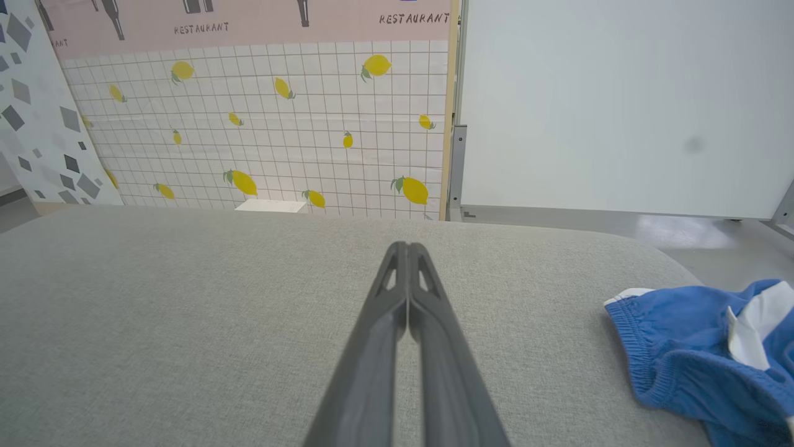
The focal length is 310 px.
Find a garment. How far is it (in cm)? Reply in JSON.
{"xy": [709, 356], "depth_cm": 18.5}
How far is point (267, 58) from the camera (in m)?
0.843
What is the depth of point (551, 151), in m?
1.005
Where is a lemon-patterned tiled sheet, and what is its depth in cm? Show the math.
Pixel: (290, 121)
Edges: (254, 45), (254, 196)
Apparent size = 196 − 45 = 151 px
Real size ≈ 46.9 cm
Depth = focal length × real size ÷ apparent size = 310 × 46.9 ÷ 151 = 96.3 cm
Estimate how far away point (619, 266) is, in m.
0.364
